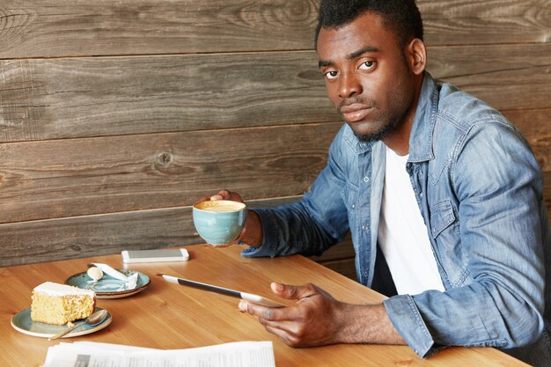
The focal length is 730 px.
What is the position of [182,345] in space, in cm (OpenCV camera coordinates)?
(-15, 26, 117)

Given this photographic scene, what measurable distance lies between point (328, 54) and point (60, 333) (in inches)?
30.6

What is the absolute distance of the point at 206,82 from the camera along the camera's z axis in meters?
1.84

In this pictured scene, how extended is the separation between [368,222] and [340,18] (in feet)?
1.58

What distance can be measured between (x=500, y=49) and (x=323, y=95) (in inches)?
23.7

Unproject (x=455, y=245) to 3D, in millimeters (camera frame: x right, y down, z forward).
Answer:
(358, 122, 1441)

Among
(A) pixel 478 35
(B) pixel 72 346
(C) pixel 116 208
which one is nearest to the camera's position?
(B) pixel 72 346

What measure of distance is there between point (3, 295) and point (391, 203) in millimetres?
860

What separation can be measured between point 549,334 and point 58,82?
1212 millimetres

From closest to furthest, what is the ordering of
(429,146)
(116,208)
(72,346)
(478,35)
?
1. (72,346)
2. (429,146)
3. (116,208)
4. (478,35)

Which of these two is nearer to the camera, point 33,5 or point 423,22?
point 33,5

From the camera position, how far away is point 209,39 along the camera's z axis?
1.82m

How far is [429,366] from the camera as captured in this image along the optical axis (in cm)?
111

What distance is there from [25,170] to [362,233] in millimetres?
802

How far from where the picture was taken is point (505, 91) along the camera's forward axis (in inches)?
87.9

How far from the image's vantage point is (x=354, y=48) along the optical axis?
1488mm

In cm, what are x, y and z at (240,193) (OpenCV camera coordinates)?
(-9, 3, 194)

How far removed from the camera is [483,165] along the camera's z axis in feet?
4.34

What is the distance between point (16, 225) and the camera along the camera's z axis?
172 centimetres

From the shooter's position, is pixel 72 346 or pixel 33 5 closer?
pixel 72 346

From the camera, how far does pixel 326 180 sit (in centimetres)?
184

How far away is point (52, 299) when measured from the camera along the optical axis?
4.00 ft

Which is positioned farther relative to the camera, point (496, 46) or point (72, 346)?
point (496, 46)
